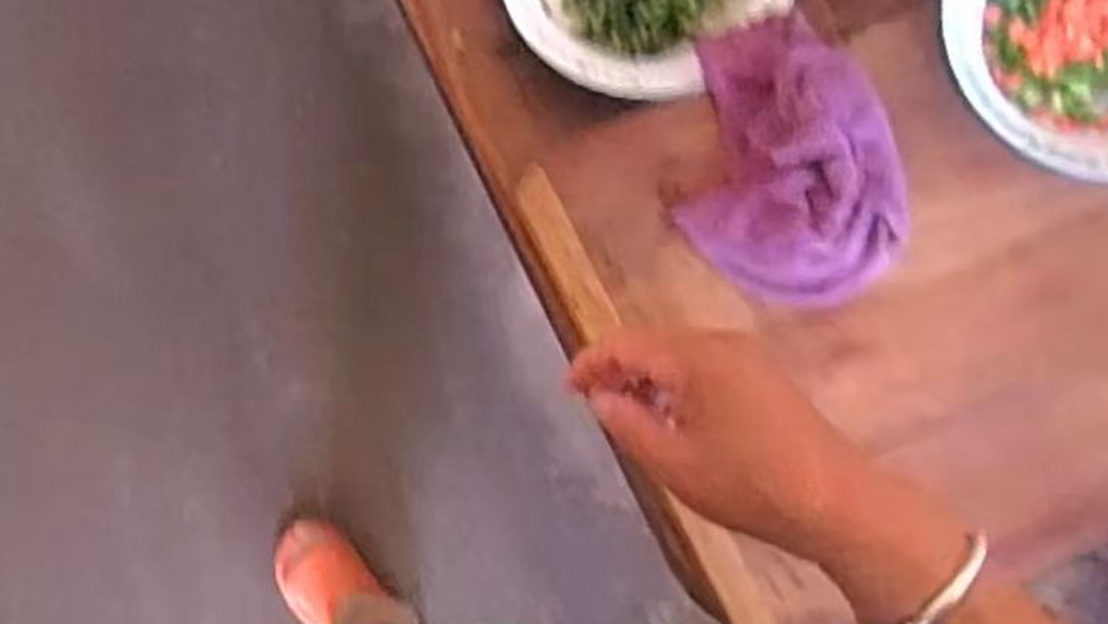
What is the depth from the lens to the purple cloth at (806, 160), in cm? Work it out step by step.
Edges: (794, 14), (794, 306)
Physical size across the view ≈ 18.1 cm
Apparent size = 306 - 14 = 292 px
Focal length ≈ 1010 px
Depth = focal length · physical size / apparent size = 1010 · 18.1 / 292 = 62.6 cm
